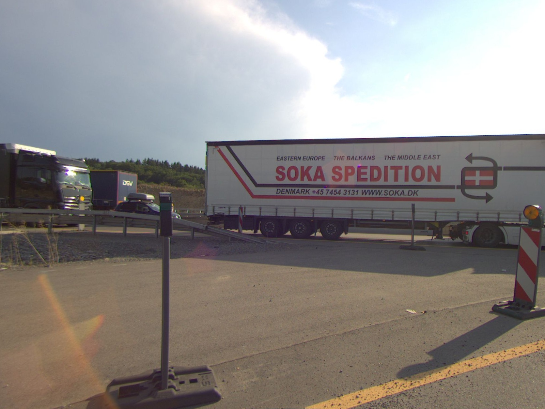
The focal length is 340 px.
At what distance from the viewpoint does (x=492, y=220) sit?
12763 millimetres

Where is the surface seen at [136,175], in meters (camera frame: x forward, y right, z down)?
(29.08, -11.57, -2.36)

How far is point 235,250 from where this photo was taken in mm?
9174

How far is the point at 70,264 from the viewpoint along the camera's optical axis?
270 inches

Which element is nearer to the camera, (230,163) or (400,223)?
(400,223)

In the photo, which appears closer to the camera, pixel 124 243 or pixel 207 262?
pixel 207 262

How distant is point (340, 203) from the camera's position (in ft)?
44.7

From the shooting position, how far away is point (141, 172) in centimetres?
2972

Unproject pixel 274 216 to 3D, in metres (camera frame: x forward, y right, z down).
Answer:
(14.73, 0.09, 0.51)

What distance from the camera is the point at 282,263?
760 centimetres

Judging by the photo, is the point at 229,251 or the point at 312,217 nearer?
the point at 229,251

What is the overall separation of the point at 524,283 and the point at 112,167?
29.0 m

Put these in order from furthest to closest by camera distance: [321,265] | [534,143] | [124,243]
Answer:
[534,143]
[124,243]
[321,265]

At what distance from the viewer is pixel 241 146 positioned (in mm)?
14591

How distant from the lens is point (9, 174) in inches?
700

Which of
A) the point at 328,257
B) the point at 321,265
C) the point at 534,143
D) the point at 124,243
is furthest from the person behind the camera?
the point at 534,143

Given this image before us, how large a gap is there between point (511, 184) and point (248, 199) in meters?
10.1

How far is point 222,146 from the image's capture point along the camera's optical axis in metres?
14.8

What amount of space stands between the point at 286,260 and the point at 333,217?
6.45 m

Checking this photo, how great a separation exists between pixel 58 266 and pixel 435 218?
12426mm

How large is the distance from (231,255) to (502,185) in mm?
10301

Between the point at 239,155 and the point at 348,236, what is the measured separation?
5.75 m

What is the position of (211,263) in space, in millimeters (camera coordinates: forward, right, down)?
(7543, -1345, 1260)
